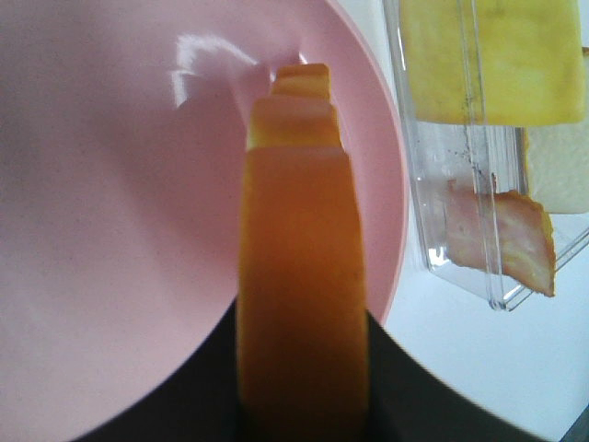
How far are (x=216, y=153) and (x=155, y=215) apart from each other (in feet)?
0.112

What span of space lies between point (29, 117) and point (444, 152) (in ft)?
0.588

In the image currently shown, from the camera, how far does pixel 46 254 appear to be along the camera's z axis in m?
0.154

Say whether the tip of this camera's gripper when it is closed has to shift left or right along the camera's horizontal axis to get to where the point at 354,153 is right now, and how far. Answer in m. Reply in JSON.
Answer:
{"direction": "right", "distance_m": 0.029}

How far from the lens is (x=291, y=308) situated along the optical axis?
6.4cm

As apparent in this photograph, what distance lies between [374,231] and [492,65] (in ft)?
0.288

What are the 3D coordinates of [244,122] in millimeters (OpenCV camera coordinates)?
(-20, -33, 188)

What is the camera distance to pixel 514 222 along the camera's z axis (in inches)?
8.01

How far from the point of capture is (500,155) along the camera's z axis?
0.296 m

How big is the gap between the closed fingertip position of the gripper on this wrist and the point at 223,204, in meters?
0.080

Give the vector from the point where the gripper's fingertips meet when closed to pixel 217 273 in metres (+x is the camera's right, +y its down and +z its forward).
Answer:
(-0.031, -0.001, 0.070)

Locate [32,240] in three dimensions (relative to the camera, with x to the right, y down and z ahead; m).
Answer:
(-0.086, 0.013, 0.151)

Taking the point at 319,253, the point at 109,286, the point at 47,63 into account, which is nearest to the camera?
the point at 319,253

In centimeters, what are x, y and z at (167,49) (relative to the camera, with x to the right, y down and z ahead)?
(-4.6, -5.5, 16.7)

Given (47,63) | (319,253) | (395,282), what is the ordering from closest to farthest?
1. (319,253)
2. (47,63)
3. (395,282)

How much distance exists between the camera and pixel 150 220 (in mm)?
173

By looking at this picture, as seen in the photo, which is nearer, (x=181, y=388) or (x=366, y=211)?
(x=181, y=388)

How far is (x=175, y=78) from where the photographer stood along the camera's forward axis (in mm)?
171

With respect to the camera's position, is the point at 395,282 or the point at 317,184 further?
the point at 395,282

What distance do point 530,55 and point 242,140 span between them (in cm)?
11.8

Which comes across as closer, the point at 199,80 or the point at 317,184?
the point at 317,184

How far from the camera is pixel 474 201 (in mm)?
221

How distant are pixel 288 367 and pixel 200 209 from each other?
0.416 feet

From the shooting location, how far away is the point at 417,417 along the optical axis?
0.211 ft

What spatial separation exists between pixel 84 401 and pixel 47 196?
7.4 centimetres

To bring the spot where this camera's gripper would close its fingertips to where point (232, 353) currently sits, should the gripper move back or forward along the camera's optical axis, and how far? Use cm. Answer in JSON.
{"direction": "back", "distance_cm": 3.6}

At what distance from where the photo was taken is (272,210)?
6.7cm
